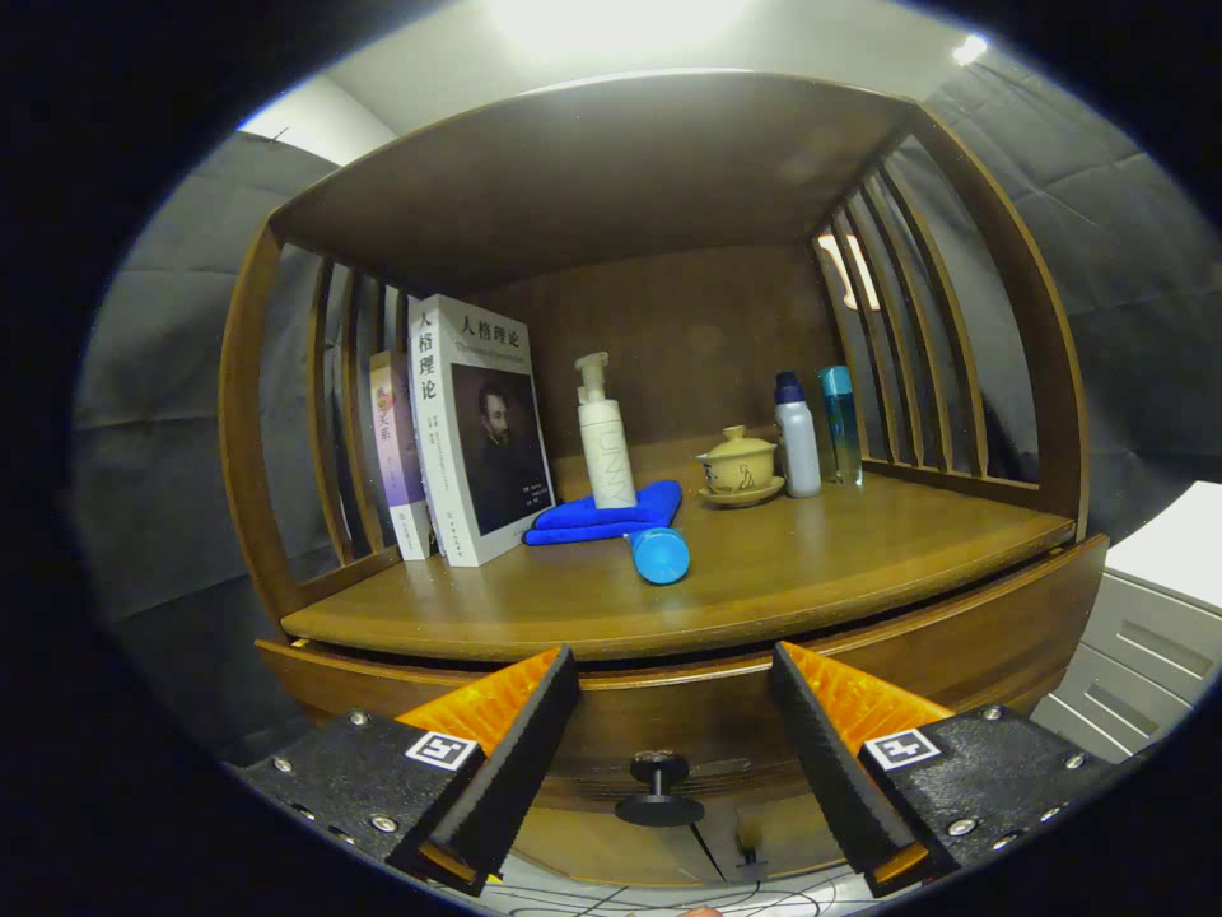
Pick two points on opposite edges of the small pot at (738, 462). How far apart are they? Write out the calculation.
Real size: about 6.6 cm
Edges: (703, 464), (773, 453)
Apparent size = sqrt((773 - 703)^2 + (464 - 453)^2) = 71 px
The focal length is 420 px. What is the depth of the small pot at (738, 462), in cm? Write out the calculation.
Distance from the camera = focal length * real size / apparent size = 420 * 6.6 / 71 = 39.0 cm
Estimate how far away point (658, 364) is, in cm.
48.3
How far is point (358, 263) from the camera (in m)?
0.276
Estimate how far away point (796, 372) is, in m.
0.482
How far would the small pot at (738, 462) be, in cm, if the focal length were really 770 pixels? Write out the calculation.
Distance from the camera = focal length * real size / apparent size = 770 * 6.6 / 71 = 71.6 cm
